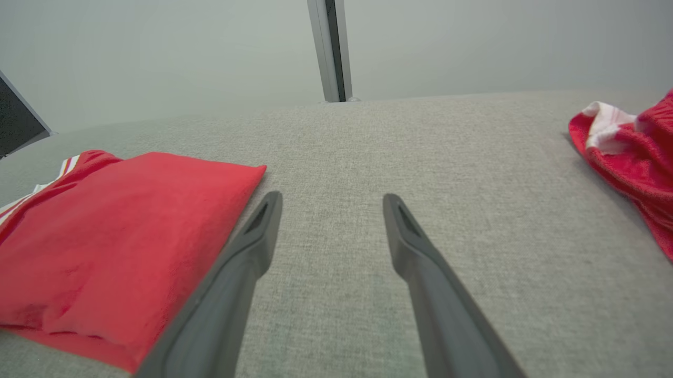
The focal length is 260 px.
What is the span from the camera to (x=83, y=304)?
12.9 centimetres

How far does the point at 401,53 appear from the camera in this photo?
561mm

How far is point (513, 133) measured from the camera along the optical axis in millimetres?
225

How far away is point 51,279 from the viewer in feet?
0.470

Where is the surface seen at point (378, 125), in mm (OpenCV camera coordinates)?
(45, -64, 269)

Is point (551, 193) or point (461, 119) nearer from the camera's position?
point (551, 193)

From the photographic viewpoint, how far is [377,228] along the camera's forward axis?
164 millimetres

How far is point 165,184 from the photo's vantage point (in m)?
0.177

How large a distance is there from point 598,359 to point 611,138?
0.147m

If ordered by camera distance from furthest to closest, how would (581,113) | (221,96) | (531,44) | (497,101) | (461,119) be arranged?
(221,96) → (531,44) → (497,101) → (461,119) → (581,113)

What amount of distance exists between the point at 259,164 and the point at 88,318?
15.6 centimetres

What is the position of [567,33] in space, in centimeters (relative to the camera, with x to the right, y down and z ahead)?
(45.7, -30.2, 48.4)

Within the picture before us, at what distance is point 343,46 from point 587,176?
0.527m

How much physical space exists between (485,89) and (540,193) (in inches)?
20.17

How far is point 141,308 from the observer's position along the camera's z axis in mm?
123

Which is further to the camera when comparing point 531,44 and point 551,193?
point 531,44

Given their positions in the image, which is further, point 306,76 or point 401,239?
point 306,76

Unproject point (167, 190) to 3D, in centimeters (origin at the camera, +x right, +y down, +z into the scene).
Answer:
(-11.3, 0.3, 17.2)

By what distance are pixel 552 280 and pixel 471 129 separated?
0.152m

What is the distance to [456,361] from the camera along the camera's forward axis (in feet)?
0.180

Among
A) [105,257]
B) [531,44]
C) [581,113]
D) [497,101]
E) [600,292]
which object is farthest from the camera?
[531,44]

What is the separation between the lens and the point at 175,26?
0.586m
